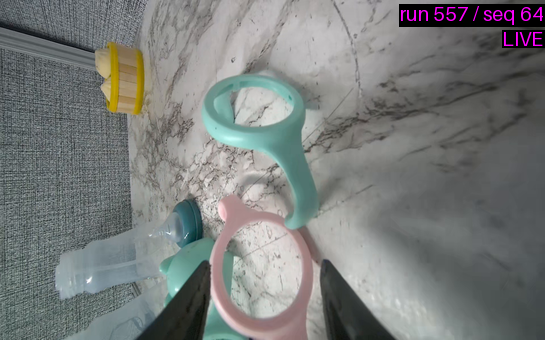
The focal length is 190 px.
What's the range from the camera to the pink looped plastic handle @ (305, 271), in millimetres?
approx. 128 mm
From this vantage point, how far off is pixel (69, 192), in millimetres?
approx. 622 mm
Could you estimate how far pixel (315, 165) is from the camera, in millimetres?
approx. 135 mm
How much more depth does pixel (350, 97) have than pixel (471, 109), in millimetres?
approx. 36 mm
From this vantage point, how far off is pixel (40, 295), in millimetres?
approx. 558 mm
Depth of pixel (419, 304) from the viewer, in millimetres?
approx. 95 mm
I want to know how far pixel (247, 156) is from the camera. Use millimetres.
approx. 192 mm
